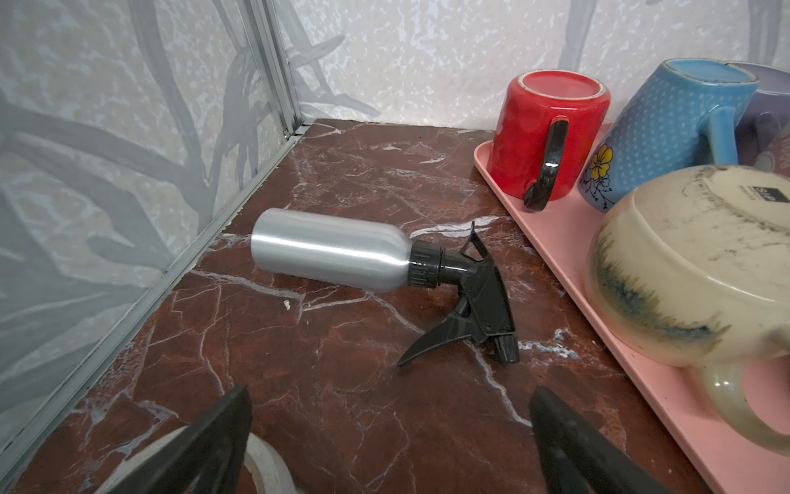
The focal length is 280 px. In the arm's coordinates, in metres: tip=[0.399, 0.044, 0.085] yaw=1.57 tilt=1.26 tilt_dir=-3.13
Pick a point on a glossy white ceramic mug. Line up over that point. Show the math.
Glossy white ceramic mug: pixel (687, 276)
Spot straight below the gripper: (397, 457)
Gap right in the image ≈ 0.144 m
Gap up in the image ≈ 0.052 m
Image right, in the arm's axes = (cos(yaw), sin(yaw)) = (cos(1.57), sin(1.57)) = (0.001, 1.000)
Image up, in the arm's axes = (-sin(yaw), cos(yaw)) = (-1.000, 0.001)
Move = gap right * image right + gap up * image up = 0.144 * (0.001, 1.000) + 0.052 * (-1.000, 0.001) = (-0.052, 0.144) m
Target = tip + move = (0.399, 0.044) + (-0.052, 0.144) = (0.347, 0.188) m
Distance to move = sqrt((-0.052)^2 + 0.144^2) = 0.153 m
Lined up already (within 0.02 m)? 0.153 >= 0.02, so no
